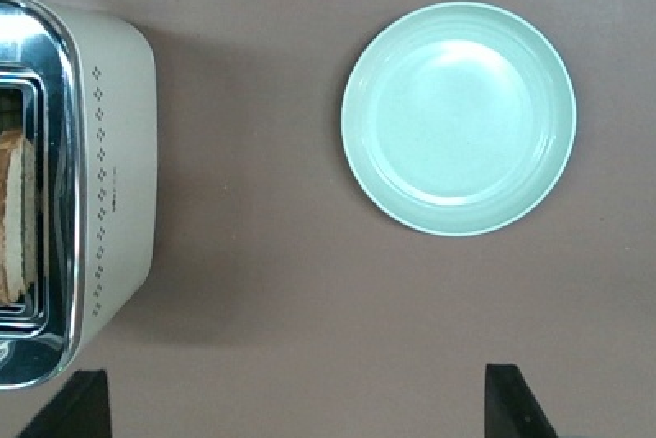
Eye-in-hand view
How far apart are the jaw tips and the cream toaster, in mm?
298 mm.

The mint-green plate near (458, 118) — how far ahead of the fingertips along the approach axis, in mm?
392 mm.

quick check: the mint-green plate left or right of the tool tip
Right.

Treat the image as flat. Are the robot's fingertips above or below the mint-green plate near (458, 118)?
Below.

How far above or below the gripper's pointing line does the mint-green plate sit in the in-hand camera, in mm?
48 mm up.

